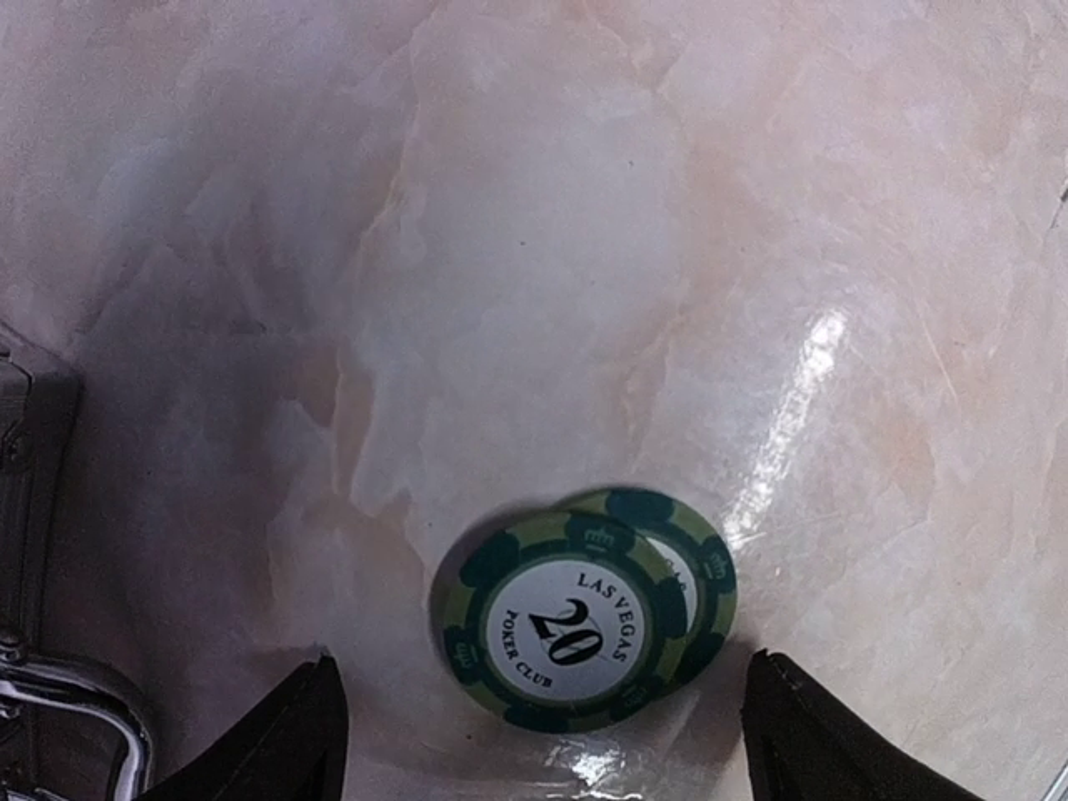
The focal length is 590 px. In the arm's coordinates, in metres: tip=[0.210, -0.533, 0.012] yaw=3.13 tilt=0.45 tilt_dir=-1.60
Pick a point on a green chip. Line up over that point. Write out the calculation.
Green chip: at (561, 624)
Going straight down, the gripper lands at: (543, 693)
Gap right in the picture ≈ 0.003 m
Gap up in the picture ≈ 0.015 m
Picture right, in the arm's axes = (cos(yaw), sin(yaw)) = (cos(3.13), sin(3.13)) = (-1.000, 0.012)
Picture up, in the arm's axes = (-sin(yaw), cos(yaw)) = (-0.012, -1.000)
Move = gap right × picture right + gap up × picture up = 0.003 × (-1.000, 0.012) + 0.015 × (-0.012, -1.000) = (-0.003, -0.015) m
New position = tip + move = (0.210, -0.533) + (-0.003, -0.015) = (0.207, -0.548) m
Length of the move = √((-0.003)² + (-0.015)²) = 0.015 m
Lined up before moving (within 0.02 m)? 0.015 < 0.02, so yes
